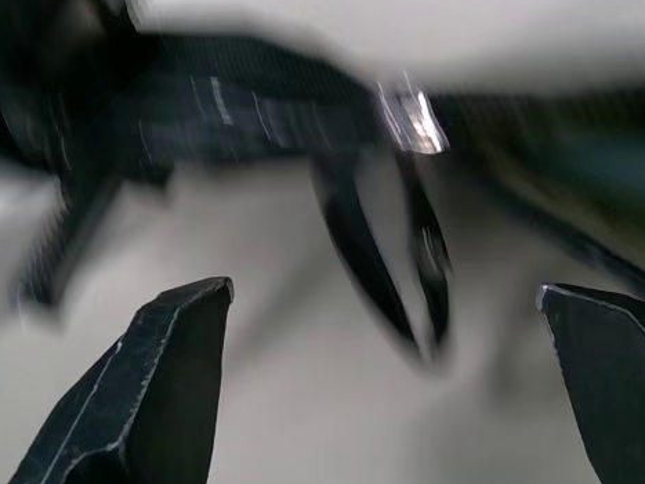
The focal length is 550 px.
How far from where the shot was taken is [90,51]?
128 millimetres

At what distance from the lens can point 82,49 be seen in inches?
5.01

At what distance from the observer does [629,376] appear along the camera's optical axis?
0.239 ft

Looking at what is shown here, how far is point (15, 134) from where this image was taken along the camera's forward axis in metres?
0.129

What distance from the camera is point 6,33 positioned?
0.395ft

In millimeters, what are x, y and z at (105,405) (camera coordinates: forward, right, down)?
(63, -24, 19)

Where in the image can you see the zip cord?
(387,257)

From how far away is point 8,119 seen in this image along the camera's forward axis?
0.420 feet

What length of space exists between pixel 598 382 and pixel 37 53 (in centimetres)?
13.0

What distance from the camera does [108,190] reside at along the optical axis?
0.425ft

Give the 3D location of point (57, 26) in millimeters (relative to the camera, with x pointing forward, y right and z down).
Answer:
(124, -59, -48)

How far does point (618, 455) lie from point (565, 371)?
0.063 feet

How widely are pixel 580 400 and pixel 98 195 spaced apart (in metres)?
0.109

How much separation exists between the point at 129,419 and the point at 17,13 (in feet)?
0.333

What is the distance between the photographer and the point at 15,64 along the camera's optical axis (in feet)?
0.403
